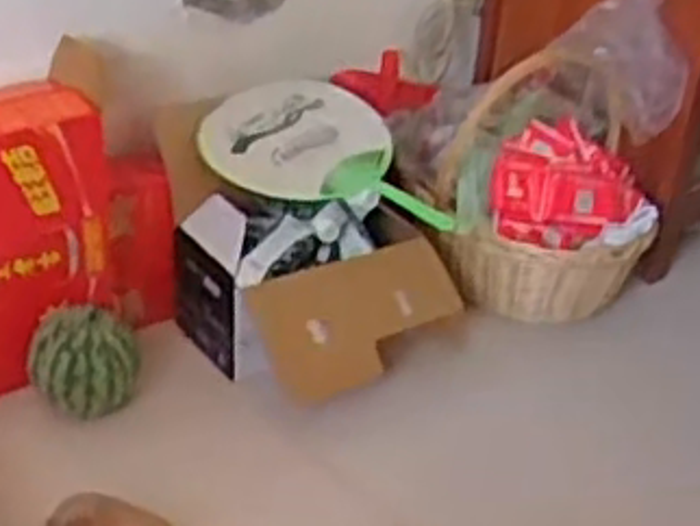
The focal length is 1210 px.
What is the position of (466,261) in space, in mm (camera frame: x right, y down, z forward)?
(159, -2, 1649)

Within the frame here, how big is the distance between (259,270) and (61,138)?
28.9 cm

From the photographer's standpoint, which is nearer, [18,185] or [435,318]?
[18,185]

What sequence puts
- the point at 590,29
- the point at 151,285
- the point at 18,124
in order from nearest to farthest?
1. the point at 18,124
2. the point at 151,285
3. the point at 590,29

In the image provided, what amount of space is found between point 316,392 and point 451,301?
0.22 metres

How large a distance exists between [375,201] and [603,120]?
0.45 m

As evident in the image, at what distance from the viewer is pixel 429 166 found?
6.063ft

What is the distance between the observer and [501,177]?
1732mm

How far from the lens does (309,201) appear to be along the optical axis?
157.9 cm

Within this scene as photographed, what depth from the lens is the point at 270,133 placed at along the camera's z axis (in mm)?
1642

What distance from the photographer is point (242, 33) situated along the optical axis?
1.69 metres

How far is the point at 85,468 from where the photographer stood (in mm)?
1359

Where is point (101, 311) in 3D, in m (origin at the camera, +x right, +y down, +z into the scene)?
(-0.293, 0.059, 1.456)

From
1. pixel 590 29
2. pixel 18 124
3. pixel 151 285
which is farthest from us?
pixel 590 29

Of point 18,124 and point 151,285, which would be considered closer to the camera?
point 18,124

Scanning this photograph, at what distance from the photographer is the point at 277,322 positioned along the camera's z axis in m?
1.54

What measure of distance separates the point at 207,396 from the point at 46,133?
1.194 feet

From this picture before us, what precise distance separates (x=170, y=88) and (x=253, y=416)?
485 mm

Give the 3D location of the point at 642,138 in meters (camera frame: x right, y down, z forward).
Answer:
(0.419, -0.180, 1.722)

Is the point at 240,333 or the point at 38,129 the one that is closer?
the point at 38,129

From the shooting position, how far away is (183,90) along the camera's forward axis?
1709mm

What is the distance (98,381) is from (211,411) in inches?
5.70

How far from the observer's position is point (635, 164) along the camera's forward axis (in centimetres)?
173.8
